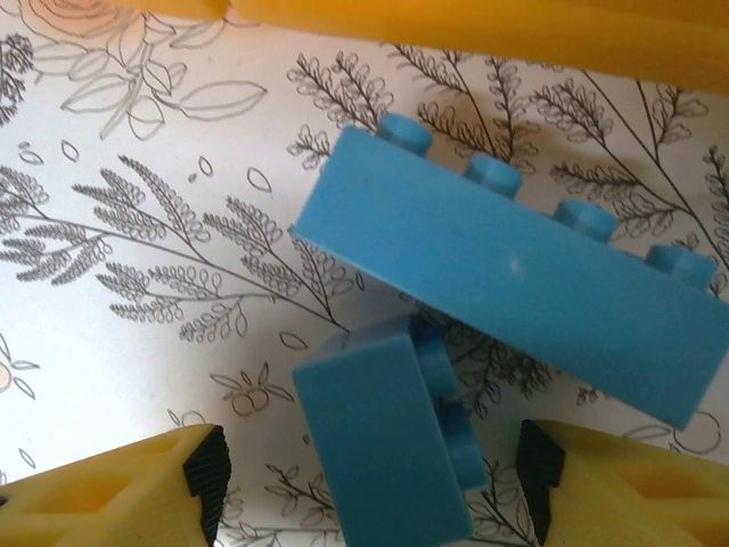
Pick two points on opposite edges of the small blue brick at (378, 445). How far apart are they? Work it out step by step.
True span ≈ 2.5 cm
Opposite edges: (321, 464), (468, 416)
Span in pixels = √((468 - 321)² + (464 - 416)²) = 155 px
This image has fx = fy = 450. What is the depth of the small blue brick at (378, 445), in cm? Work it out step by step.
Depth = focal length × true span / span in pixels = 450 × 2.5 / 155 = 7.3 cm
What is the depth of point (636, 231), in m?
0.09
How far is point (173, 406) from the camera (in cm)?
10.3
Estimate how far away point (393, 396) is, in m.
0.07
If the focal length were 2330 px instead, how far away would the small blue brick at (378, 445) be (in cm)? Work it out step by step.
Depth = focal length × true span / span in pixels = 2330 × 2.5 / 155 = 37.6 cm
